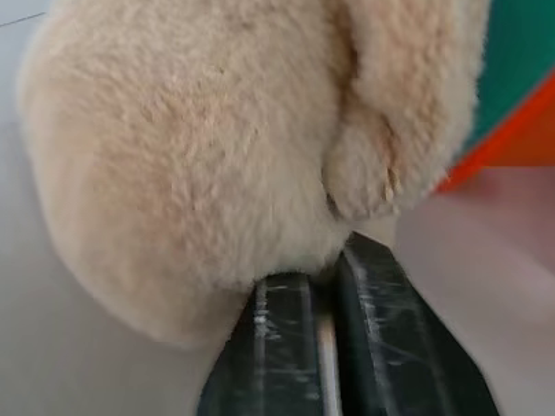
Point <212, 257> is at a depth of 77 millimetres.
The direct distance between point <261, 251> and point <171, 210> works out to 14 millimetres.
Point <261, 251> has a depth from the camera of 77 millimetres.
The picture puts point <171, 210> at a depth of 77 millimetres.
The depth at point <276, 48> is 76 millimetres.
